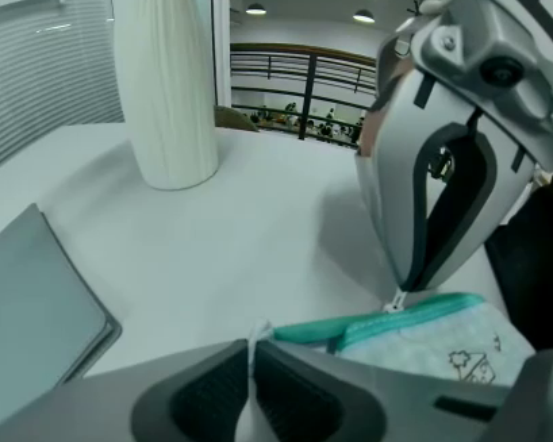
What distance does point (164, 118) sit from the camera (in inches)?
5.92

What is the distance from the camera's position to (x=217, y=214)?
173mm

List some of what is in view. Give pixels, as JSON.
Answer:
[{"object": "teal zipper band", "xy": [399, 322]}]

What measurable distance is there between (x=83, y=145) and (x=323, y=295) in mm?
485

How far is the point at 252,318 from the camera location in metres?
0.11

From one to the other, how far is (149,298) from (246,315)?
64mm

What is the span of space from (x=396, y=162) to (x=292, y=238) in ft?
0.31

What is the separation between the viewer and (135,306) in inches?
4.11

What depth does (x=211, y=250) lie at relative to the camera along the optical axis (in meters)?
0.14

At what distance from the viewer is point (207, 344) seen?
9.6 cm

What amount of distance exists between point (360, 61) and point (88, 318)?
2401mm

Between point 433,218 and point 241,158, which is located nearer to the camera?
point 433,218

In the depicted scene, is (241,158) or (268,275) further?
(241,158)

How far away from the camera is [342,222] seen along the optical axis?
0.18 metres

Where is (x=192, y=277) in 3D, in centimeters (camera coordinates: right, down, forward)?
(-5.6, 3.8, 12.5)

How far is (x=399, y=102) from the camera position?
7.8 centimetres

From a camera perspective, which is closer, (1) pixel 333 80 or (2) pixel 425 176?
(2) pixel 425 176

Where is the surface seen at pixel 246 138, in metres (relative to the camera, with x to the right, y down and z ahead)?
(-0.044, -0.127, 0.300)
